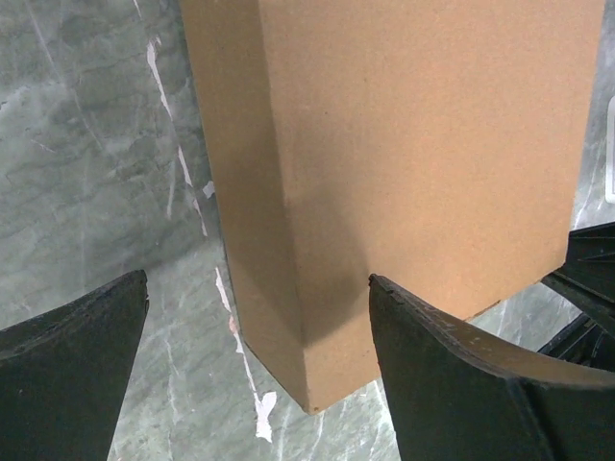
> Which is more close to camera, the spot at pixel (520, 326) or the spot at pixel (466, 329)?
Of the spot at pixel (520, 326) and the spot at pixel (466, 329), the camera is closer to the spot at pixel (466, 329).
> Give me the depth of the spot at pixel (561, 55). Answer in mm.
The picture puts the spot at pixel (561, 55) at a depth of 197 millimeters.
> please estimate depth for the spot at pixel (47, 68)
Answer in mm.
Looking through the camera, the spot at pixel (47, 68) is about 139 millimeters away.
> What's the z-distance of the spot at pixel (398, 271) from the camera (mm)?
The spot at pixel (398, 271) is at a depth of 171 millimeters.
